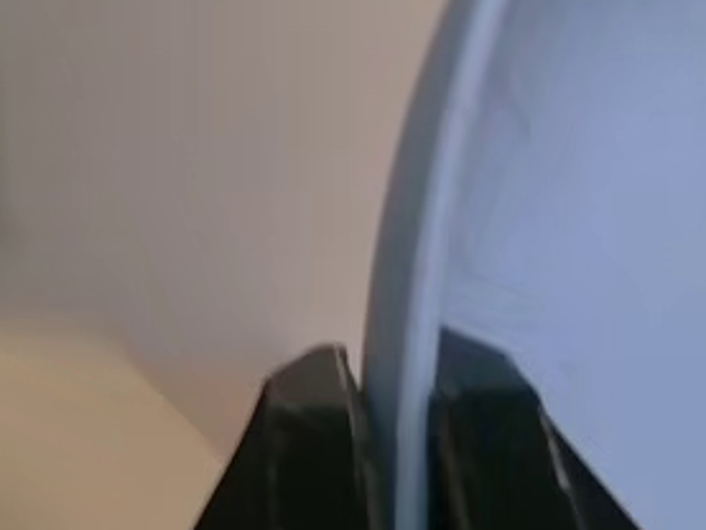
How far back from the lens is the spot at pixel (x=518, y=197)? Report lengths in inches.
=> 4.6
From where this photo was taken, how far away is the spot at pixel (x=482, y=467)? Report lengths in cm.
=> 7.0
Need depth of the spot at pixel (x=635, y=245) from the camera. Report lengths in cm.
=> 12.7
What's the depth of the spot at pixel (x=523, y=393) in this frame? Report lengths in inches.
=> 3.0
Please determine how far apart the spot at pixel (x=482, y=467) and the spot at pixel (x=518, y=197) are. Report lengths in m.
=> 0.053
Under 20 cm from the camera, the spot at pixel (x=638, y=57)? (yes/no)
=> yes
